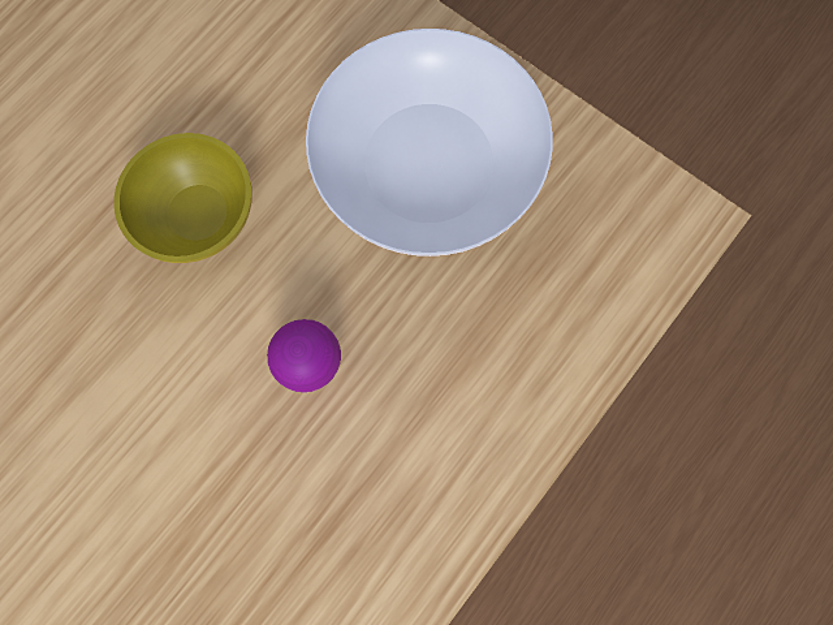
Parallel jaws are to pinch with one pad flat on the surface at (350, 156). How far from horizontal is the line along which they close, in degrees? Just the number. 56
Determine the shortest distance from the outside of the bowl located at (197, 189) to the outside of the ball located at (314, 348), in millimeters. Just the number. 80
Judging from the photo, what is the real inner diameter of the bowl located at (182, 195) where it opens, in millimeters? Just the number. 102
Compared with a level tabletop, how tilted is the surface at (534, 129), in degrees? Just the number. 53
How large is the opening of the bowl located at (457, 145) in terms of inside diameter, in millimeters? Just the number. 193
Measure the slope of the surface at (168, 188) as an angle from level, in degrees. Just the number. 39
